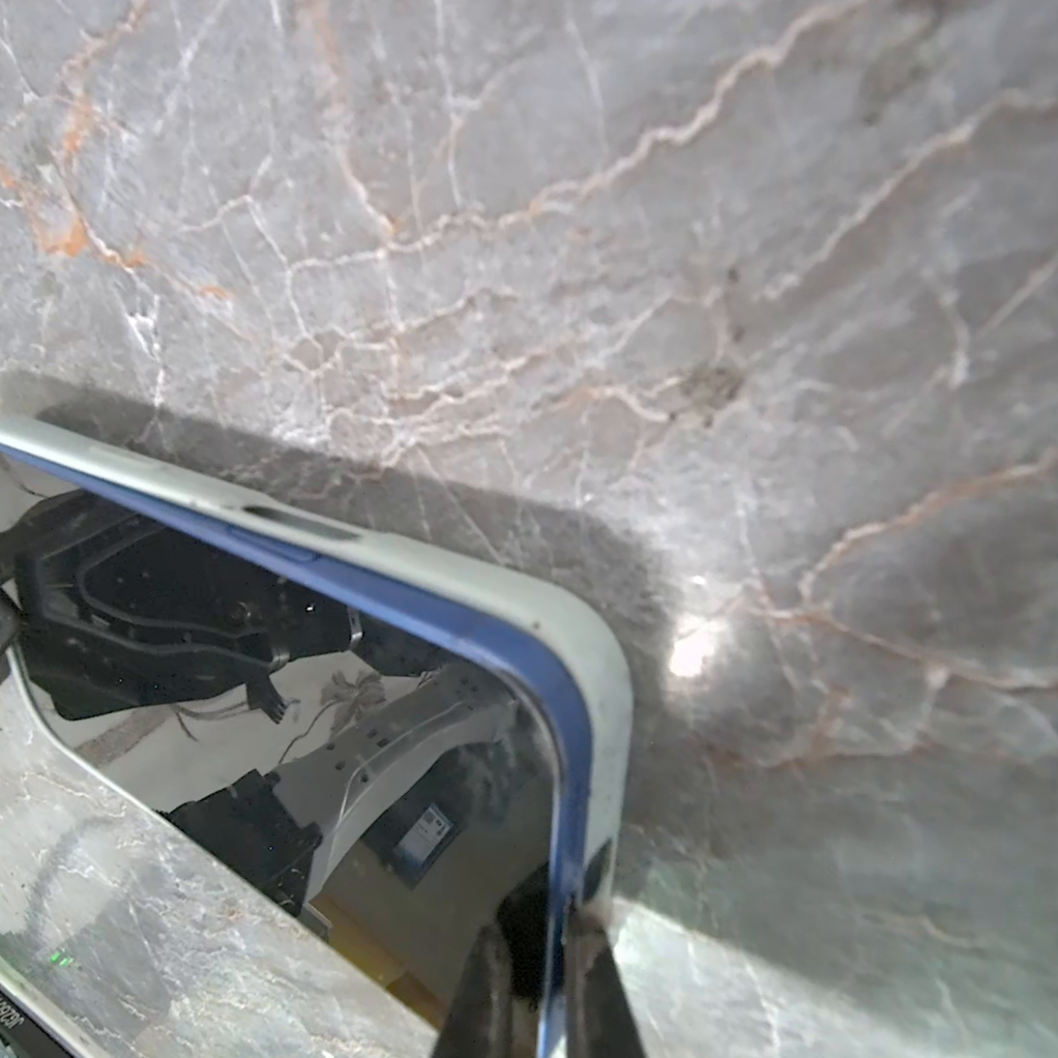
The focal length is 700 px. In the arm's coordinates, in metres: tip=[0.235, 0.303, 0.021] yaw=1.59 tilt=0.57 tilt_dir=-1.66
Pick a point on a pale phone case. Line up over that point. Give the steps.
Pale phone case: at (610, 659)
Going straight down, the gripper lands at: (587, 876)
Gap right in the image ≈ 0.004 m
Gap up in the image ≈ 0.039 m
Image right, in the arm's axes = (cos(yaw), sin(yaw)) = (cos(1.59), sin(1.59)) = (-0.019, 1.000)
Image up, in the arm's axes = (-sin(yaw), cos(yaw)) = (-1.000, -0.019)
Move = gap right * image right + gap up * image up = 0.004 * (-0.019, 1.000) + 0.039 * (-1.000, -0.019) = (-0.039, 0.003) m
Target = tip + move = (0.235, 0.303) + (-0.039, 0.003) = (0.196, 0.306) m
Distance to move = sqrt((-0.039)^2 + 0.003^2) = 0.039 m
Already lined up (within 0.02 m)? 0.039 >= 0.02, so no
